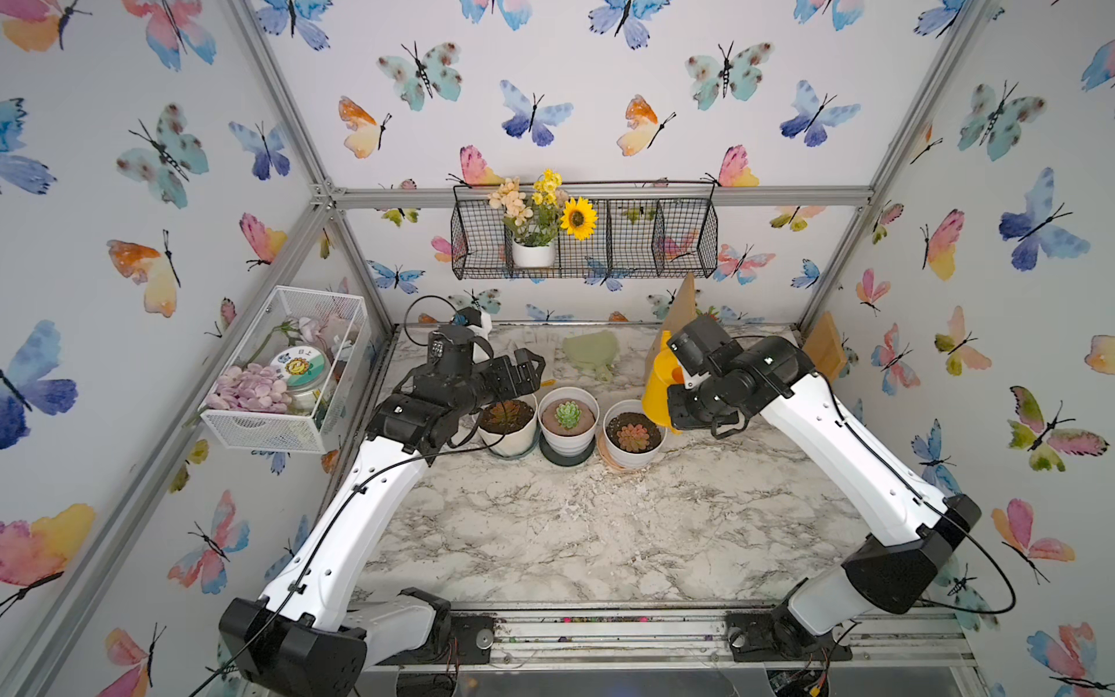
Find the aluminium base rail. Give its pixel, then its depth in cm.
(520, 641), 76.3 cm
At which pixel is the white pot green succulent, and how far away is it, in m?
(569, 416), 0.917 m
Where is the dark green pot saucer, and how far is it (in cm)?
(563, 460), 95.6 cm
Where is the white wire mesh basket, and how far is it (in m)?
(282, 390), 0.629 m
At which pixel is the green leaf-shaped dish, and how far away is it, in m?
(598, 351), 1.189 m
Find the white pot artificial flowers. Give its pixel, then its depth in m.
(537, 216), 0.876 m
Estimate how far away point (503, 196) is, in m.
0.848
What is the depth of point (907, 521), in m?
0.413
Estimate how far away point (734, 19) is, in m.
0.737
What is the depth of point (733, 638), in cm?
74.8
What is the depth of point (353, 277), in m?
1.079
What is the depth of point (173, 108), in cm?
63.1
